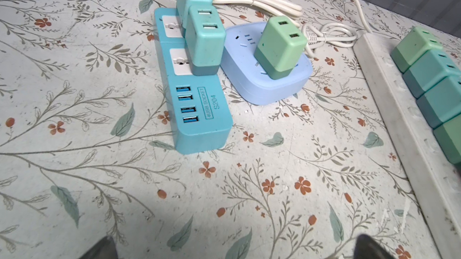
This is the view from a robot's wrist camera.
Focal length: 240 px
### If the photo were rotated 90 degrees clockwise, which would be further left: the light-blue cube socket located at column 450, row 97 or the plug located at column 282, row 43?
the light-blue cube socket

### Which side of the light-blue cube socket would I tap, left or right as seen in the image, to move it farther from the plug?
left

### If this photo were rotated 90 degrees counterclockwise, would the plug end up above or below the pale blue socket block located at column 434, row 66?
below

### To centre the light-blue cube socket in the next shot, should the wrist yaw left or right?
right

### Which half of a non-mirrored copy of this photo contains the pale blue socket block located at column 434, row 66, left or right?
right

